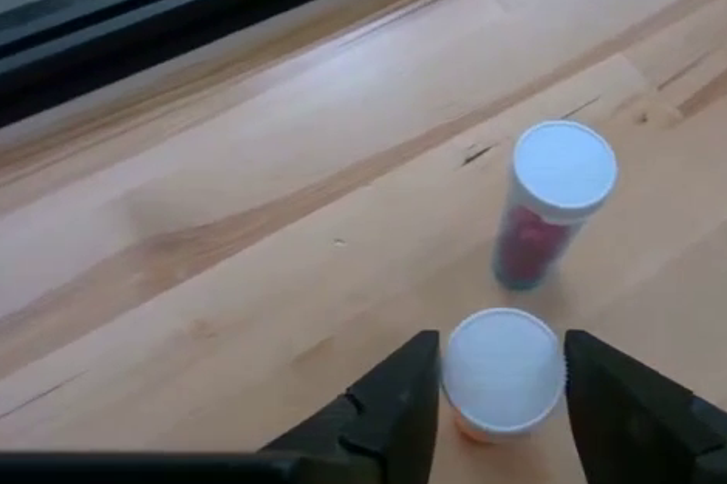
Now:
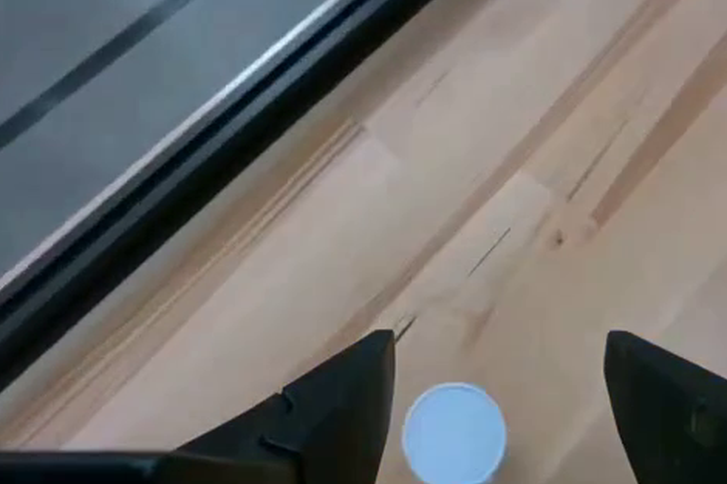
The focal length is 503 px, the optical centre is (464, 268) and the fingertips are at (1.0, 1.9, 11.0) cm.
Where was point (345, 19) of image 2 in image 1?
out of view
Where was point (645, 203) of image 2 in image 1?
out of view
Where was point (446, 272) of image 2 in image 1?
[531, 116]
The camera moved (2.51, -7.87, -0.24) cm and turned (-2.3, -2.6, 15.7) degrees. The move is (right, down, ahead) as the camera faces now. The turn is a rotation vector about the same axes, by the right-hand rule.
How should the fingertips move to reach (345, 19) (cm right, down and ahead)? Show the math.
Match in image 1: out of view, so can't triangulate
Depth by eye ≈ 23.3 cm
Right of the camera ≈ -5.5 cm
Down from the camera ≈ -11.7 cm
Offset = (right, down, depth) - fingertips = (-5.5, -11.7, 23.3) - (1.0, 1.9, 11.0) = (-6.5, -13.6, 12.3) cm
Is that point where the fingertips would close? no
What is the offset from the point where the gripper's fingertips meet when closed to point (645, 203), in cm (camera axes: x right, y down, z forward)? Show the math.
Match in image 1: out of view, so can't triangulate
Depth by eye ≈ 20.8 cm
Right of the camera = (x - centre x) * depth / focal length = (645 - 464) * 20.8 / 503 = 7.5 cm
Down from the camera = (y - centre y) * depth / focal length = (203 - 268) * 20.8 / 503 = -2.7 cm
Offset = (right, down, depth) - fingertips = (7.5, -2.7, 20.8) - (1.0, 1.9, 11.0) = (6.5, -4.6, 9.8) cm
Is that point where the fingertips would close? no
